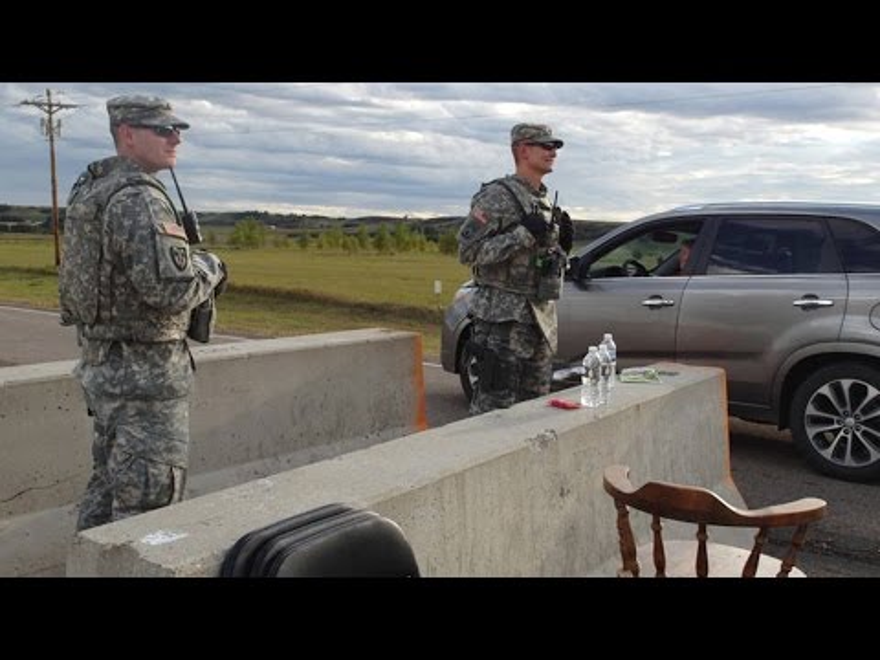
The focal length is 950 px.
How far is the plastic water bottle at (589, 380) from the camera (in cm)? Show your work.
Endpoints: (592, 346), (590, 407)
True size ~ 29.1 cm
Size in pixels = sqrt((592 - 590)**2 + (407 - 346)**2) = 61 px
Distance = focal length * true size / size in pixels = 950 * 29.1 / 61 = 453.2 cm
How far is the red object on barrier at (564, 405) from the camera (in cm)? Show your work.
Endpoints: (549, 402), (580, 407)
True size ~ 14.5 cm
Size in pixels = sqrt((580 - 549)**2 + (407 - 402)**2) = 31 px
Distance = focal length * true size / size in pixels = 950 * 14.5 / 31 = 444.4 cm
